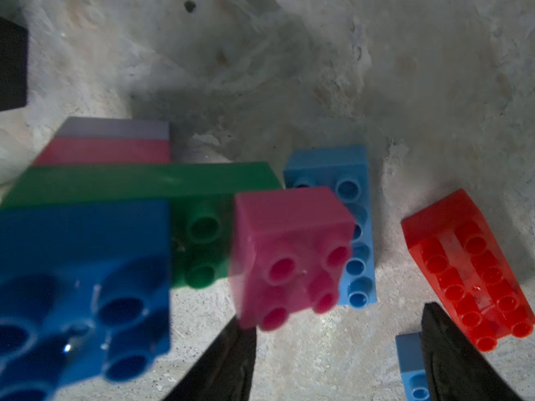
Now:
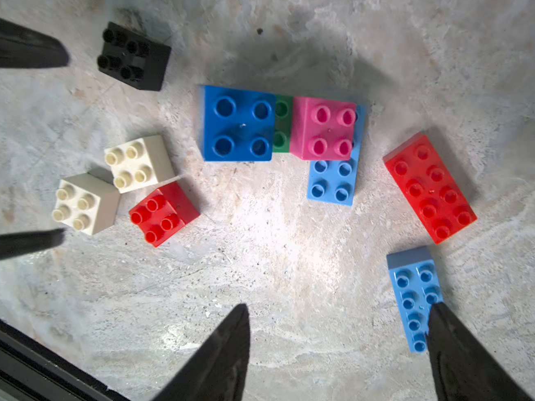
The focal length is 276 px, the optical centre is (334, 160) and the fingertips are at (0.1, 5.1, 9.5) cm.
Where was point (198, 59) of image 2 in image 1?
[82, 54]
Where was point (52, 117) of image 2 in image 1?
out of view
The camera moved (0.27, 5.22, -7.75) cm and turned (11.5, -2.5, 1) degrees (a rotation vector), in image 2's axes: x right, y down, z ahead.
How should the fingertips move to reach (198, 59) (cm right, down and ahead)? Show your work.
Match in image 1: (82, 54)
Lens distortion: small
Without the rotation = (82, 54) rotated by (-11.5, 2.5, -1) degrees = (114, 120)
Parallax in x = 114 - 198 = -84 px
Pixels from centre = 114 - 334 = -220 px
Depth = (focal length * move right - pixels from centre * move ahead) / parallax = (276 * 0.27 - (-220) * (-7.75)) / (-84) = (74.52 - 1705) / (-84) = -1630.48 / (-84) = 19.4 cm
Right of the camera ~ -9.7 cm
Down from the camera ~ -6.6 cm
Offset = (right, down, depth) - fingertips = (-9.7, -6.6, 19.4) - (0.1, 5.1, 9.5) = (-9.8, -11.7, 9.9) cm
Between the fingers? no
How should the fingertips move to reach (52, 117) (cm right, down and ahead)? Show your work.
Match in image 1: out of view, so can't triangulate
Depth ~ 20.9 cm
Right of the camera ~ -21.5 cm
Down from the camera ~ -3.0 cm
Offset = (right, down, depth) - fingertips = (-21.5, -3.0, 20.9) - (0.1, 5.1, 9.5) = (-21.6, -8.1, 11.4) cm
Between the fingers? no
